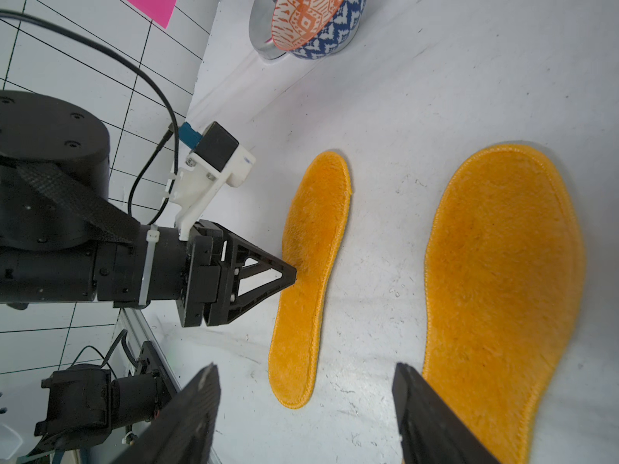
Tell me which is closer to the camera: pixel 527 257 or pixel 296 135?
pixel 527 257

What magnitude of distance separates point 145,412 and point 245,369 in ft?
0.691

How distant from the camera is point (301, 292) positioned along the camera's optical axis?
25.8 cm

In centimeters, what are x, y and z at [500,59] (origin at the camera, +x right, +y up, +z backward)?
(13.7, 11.5, -18.8)

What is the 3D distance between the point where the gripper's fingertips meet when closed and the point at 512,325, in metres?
0.134

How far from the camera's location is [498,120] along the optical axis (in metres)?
0.182

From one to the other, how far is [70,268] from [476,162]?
10.85 inches

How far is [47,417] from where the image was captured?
0.986 feet

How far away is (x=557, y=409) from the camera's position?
14.1cm

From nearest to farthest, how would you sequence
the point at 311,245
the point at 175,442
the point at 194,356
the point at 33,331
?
the point at 175,442
the point at 311,245
the point at 194,356
the point at 33,331

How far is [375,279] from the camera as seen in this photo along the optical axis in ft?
0.722

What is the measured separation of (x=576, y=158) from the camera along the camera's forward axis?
153mm

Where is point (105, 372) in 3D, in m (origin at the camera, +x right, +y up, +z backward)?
(-0.289, -0.186, -0.364)

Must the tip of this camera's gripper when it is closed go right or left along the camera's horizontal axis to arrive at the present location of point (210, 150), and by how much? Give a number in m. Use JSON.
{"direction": "left", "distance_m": 0.075}

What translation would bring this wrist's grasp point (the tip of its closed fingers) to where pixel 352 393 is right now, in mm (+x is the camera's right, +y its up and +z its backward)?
(36, -74, -120)

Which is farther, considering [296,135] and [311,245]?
[296,135]

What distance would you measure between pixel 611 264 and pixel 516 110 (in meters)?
0.102

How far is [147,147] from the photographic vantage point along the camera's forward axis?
24.01 inches

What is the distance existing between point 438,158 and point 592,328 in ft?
0.425

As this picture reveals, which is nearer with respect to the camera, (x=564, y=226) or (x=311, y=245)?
(x=564, y=226)

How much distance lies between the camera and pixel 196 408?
0.075 m

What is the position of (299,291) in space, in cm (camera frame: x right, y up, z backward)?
(-1.0, -5.6, -26.0)

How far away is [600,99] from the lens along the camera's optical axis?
0.150 metres

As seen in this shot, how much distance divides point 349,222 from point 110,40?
24.68 inches

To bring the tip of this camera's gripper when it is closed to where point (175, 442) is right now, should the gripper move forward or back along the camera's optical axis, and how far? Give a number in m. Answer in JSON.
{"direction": "back", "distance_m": 0.030}

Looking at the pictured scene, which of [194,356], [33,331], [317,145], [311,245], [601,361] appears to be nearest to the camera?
[601,361]

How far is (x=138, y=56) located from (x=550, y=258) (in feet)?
2.457
